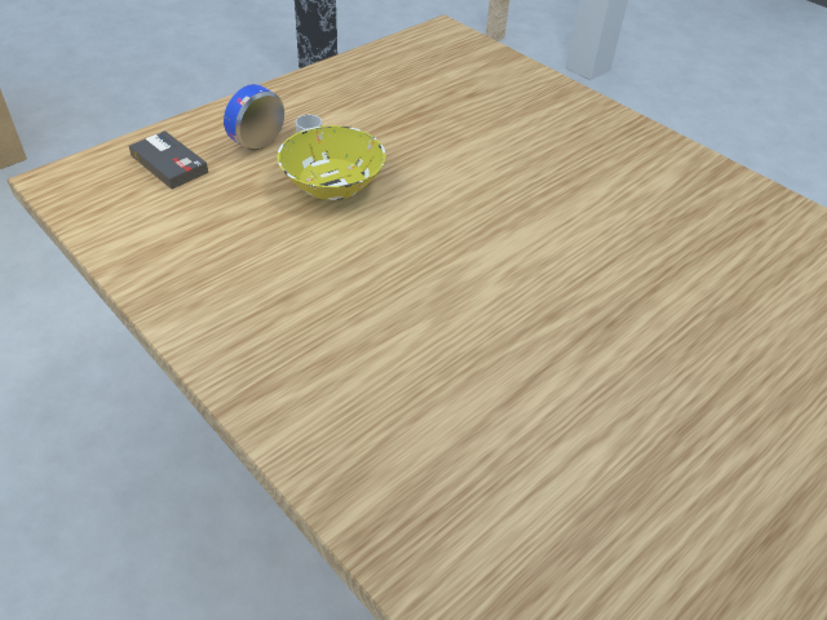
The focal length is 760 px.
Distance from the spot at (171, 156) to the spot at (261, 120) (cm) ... 13.1 centimetres
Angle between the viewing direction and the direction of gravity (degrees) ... 44°
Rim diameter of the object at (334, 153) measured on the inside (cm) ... 13.5 centimetres
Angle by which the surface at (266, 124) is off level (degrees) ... 90°
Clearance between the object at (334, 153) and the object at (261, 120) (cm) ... 5.1 centimetres
